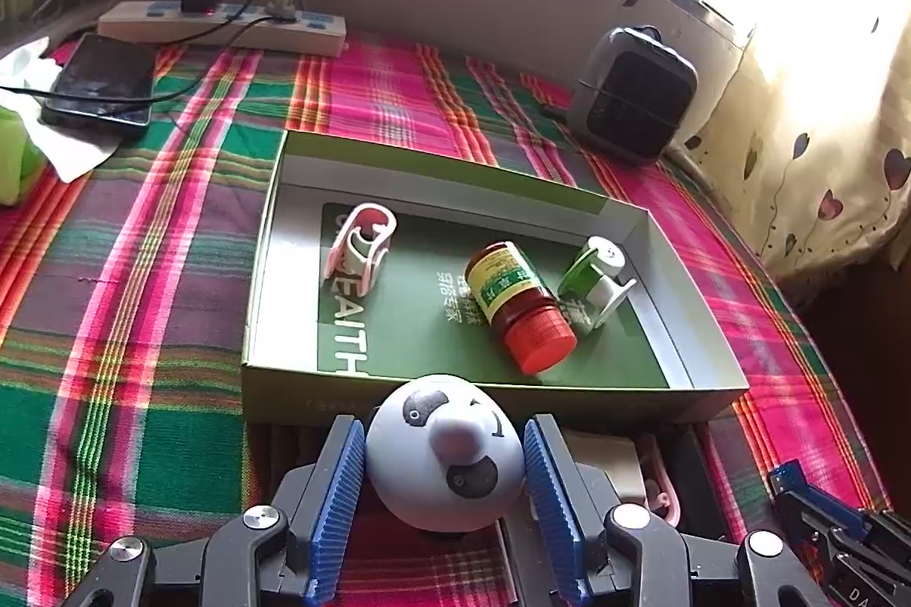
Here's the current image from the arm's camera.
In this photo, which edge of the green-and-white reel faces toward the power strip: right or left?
left
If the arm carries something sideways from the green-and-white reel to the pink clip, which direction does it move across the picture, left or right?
left
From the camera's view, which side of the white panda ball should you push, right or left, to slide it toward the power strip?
right
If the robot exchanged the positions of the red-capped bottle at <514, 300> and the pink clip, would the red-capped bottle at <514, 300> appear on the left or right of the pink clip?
left
